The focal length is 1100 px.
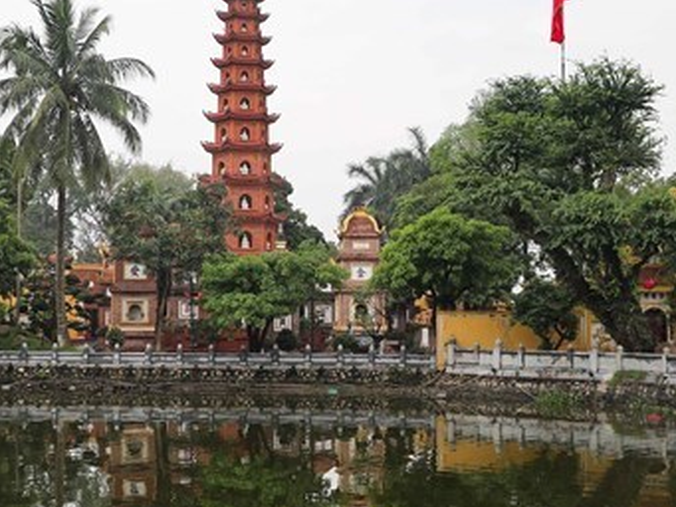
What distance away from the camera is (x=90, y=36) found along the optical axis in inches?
1461

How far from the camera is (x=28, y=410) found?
3215 cm

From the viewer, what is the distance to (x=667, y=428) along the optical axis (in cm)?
2625

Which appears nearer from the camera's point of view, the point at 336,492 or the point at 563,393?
the point at 336,492

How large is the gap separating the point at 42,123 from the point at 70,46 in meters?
2.88

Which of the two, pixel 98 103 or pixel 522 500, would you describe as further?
pixel 98 103

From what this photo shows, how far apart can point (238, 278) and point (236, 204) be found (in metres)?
8.65

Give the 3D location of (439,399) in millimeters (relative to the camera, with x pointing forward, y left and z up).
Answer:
(34827, -3223, -4629)

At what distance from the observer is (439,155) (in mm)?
42824

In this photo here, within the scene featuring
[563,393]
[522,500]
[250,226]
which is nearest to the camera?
[522,500]

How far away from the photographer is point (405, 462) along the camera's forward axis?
21087 mm

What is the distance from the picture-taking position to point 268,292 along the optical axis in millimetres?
38400

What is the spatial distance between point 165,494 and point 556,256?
67.5ft

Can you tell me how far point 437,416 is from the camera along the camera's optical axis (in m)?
30.2

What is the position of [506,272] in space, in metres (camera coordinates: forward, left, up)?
(36.30, -5.58, -0.63)

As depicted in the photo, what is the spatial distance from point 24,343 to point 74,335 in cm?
606

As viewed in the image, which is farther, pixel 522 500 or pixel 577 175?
pixel 577 175

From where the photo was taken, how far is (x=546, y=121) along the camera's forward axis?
35.0 meters

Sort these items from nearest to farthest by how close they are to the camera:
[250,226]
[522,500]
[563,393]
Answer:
[522,500] < [563,393] < [250,226]

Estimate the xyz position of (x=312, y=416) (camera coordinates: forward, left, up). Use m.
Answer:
(30.15, 0.69, -4.49)

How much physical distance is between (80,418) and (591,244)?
51.3 ft

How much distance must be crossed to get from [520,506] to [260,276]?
23.7 meters

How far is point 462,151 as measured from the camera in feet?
122
